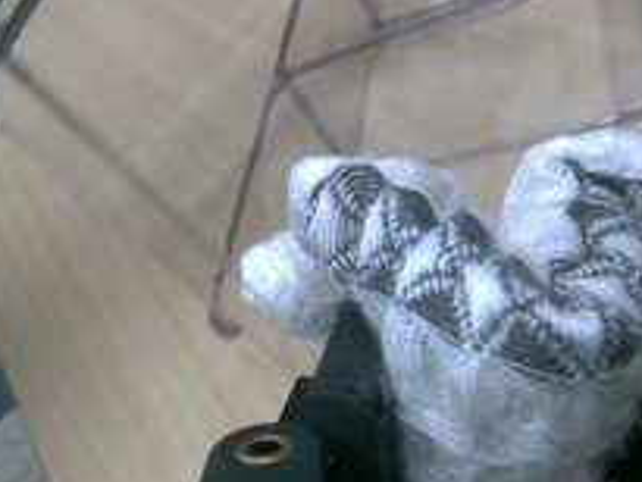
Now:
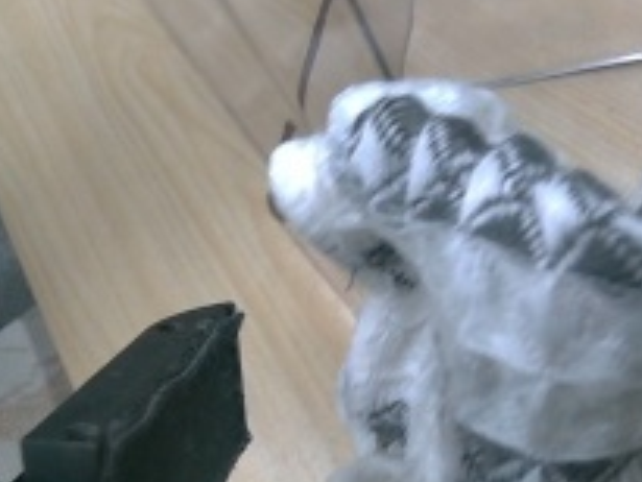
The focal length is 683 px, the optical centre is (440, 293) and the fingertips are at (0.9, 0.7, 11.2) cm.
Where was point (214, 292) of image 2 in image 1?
[187, 387]
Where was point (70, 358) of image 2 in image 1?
[50, 460]
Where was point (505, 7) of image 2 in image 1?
[459, 79]
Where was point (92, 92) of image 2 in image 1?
[70, 194]
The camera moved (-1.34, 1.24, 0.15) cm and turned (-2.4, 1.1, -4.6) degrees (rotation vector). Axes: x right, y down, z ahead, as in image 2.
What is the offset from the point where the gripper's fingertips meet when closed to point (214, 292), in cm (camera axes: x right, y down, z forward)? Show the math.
Match in image 1: (187, 387)
Lens distortion: small
With the camera's turn undone = (187, 387) rotated by (2.4, -1.1, 4.6) degrees = (167, 337)
Disparity in x = 167 − 214 = -47 px
Pixels from centre = 167 − 440 = -273 px
Depth = (focal length × move right − pixels from centre × move ahead) ÷ disparity = (683 × (-1.34) − (-273) × 0.15) ÷ (-47) = (-915.22 − (-40.95)) ÷ (-47) = -874.27 ÷ (-47) = 18.6 cm
Right of the camera = (x − centre x) × depth ÷ focal length = (214 − 440) × 18.6 ÷ 683 = -6.2 cm
Down from the camera = (y − centre y) × depth ÷ focal length = (292 − 293) × 18.6 ÷ 683 = 0.0 cm
Offset = (right, down, depth) − fingertips = (-6.2, 0.0, 18.6) − (0.9, 0.7, 11.2) = (-7.1, -0.7, 7.4) cm
Between the fingers? no
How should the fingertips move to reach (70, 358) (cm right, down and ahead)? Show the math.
Match in image 1: (50, 460)
Lens distortion: small
With the camera's turn undone = (50, 460) rotated by (2.4, -1.1, 4.6) degrees = (25, 399)
Disparity in x = 25 − 70 = -45 px
Pixels from centre = 25 − 440 = -415 px
Depth = (focal length × move right − pixels from centre × move ahead) ÷ disparity = (683 × (-1.34) − (-415) × 0.15) ÷ (-45) = (-915.22 − (-62.25)) ÷ (-45) = -852.97 ÷ (-45) = 19.0 cm
Right of the camera = (x − centre x) × depth ÷ focal length = (70 − 440) × 19.0 ÷ 683 = -10.3 cm
Down from the camera = (y − centre y) × depth ÷ focal length = (358 − 293) × 19.0 ÷ 683 = 1.8 cm
Offset = (right, down, depth) − fingertips = (-10.3, 1.8, 19.0) − (0.9, 0.7, 11.2) = (-11.2, 1.1, 7.8) cm
Between the fingers? no
